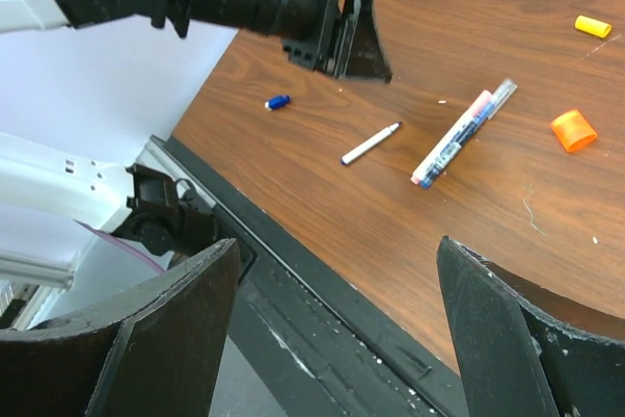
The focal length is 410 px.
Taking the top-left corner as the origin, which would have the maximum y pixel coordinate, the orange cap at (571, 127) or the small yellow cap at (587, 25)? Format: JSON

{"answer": "the orange cap"}

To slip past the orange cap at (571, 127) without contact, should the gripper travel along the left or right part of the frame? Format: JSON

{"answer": "left"}

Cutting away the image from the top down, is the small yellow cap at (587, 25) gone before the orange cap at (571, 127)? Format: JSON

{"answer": "yes"}

